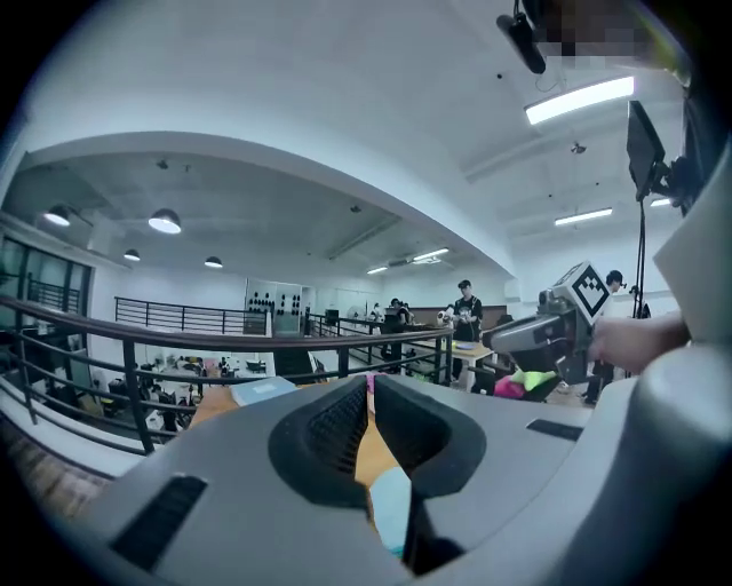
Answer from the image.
closer one? the surface at column 413, row 295 / the surface at column 400, row 165

The surface at column 400, row 165.

Which one is farther, camera-wise: the surface at column 437, row 365 or the surface at column 355, row 300?

The surface at column 355, row 300.

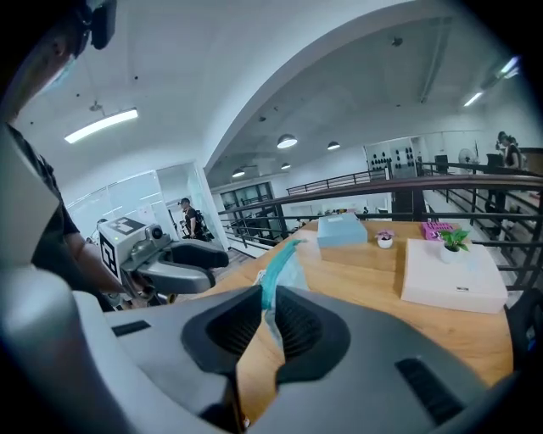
closer one? the surface at column 160, row 236 / the surface at column 376, row 157

The surface at column 160, row 236.

Which one is farther, camera-wise: the surface at column 338, row 170 or the surface at column 204, row 277?

The surface at column 338, row 170.

